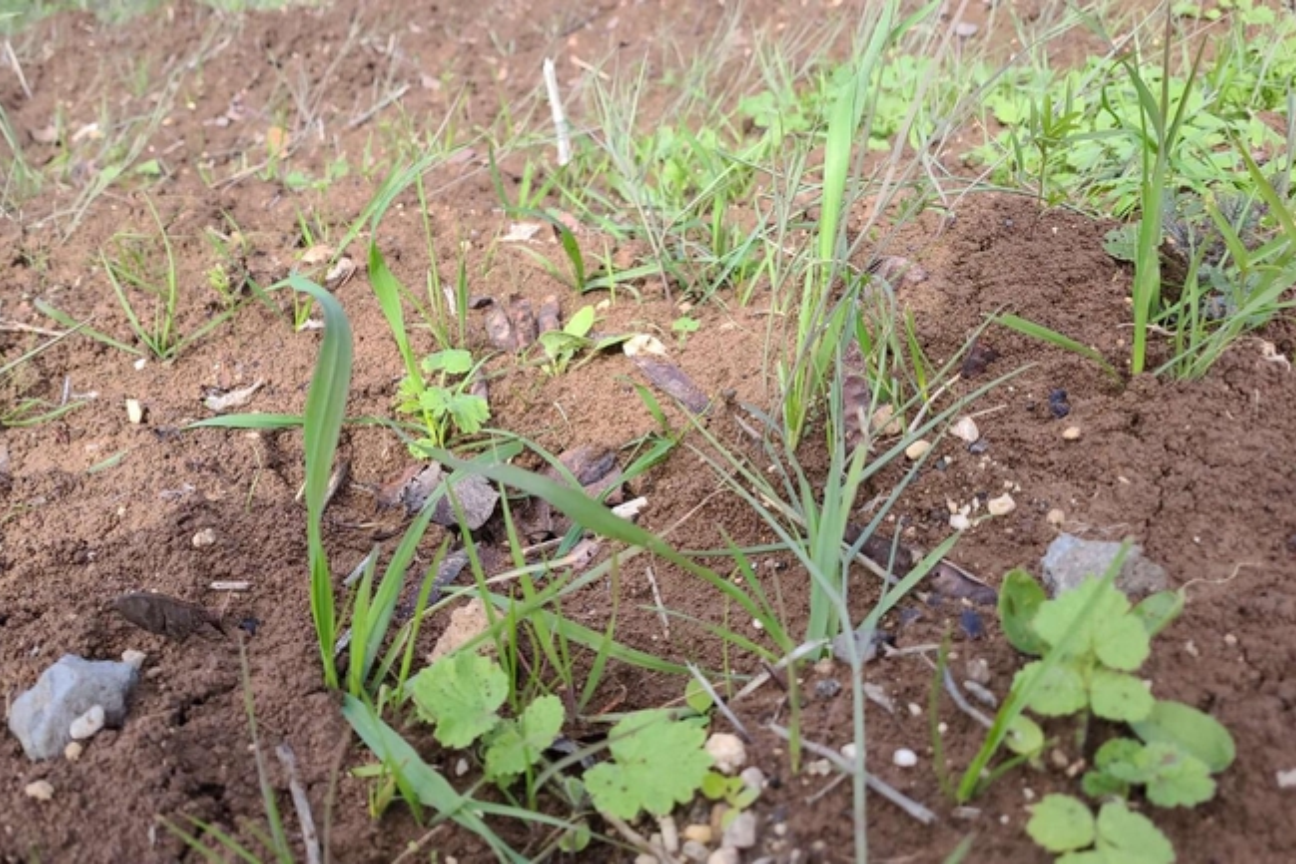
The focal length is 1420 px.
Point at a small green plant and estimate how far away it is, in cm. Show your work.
Location: (480, 717)
Edges: (420, 673), (544, 749)
Span in the image = sqrt((544 - 420)^2 + (749 - 673)^2) = 145 px
Real span: about 5.3 cm
Depth = focal length * real span / span in the image = 1420 * 5.3 / 145 = 51.9 cm
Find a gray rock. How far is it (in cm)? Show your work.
Location: (1095, 563)
Edges: (1041, 559), (1167, 575)
Span in the image = sqrt((1167 - 1041)^2 + (575 - 559)^2) = 127 px
Real span: about 4.7 cm
Depth = focal length * real span / span in the image = 1420 * 4.7 / 127 = 52.6 cm
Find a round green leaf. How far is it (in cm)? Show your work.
Location: (1189, 733)
Edges: (1147, 715), (1237, 755)
Span in the image = sqrt((1237 - 1147)^2 + (755 - 715)^2) = 98 px
Real span: about 3.2 cm
Depth = focal length * real span / span in the image = 1420 * 3.2 / 98 = 46.4 cm
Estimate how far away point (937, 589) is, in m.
0.547
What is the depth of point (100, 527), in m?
0.643
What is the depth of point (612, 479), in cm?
65.0
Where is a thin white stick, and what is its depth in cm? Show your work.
Location: (558, 112)
Edges: (546, 58), (568, 164)
Span in the image = sqrt((568 - 546)^2 + (164 - 58)^2) = 108 px
Real span: about 6.6 cm
Depth = focal length * real span / span in the image = 1420 * 6.6 / 108 = 86.8 cm
